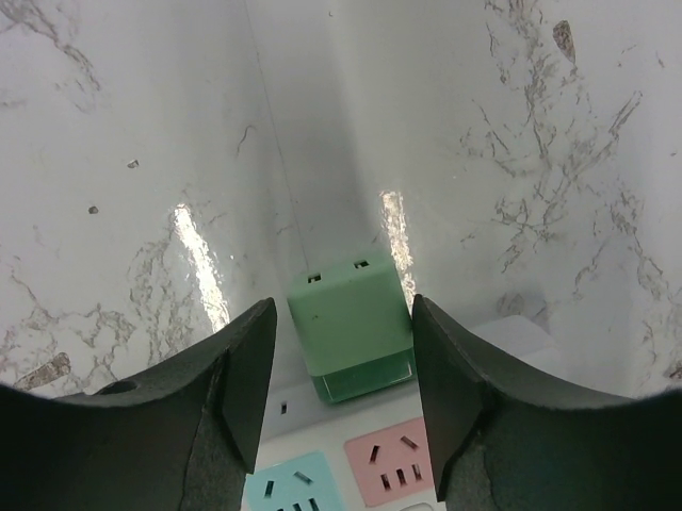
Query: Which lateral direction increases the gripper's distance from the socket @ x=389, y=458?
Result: left
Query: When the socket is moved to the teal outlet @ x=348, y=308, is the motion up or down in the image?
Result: up
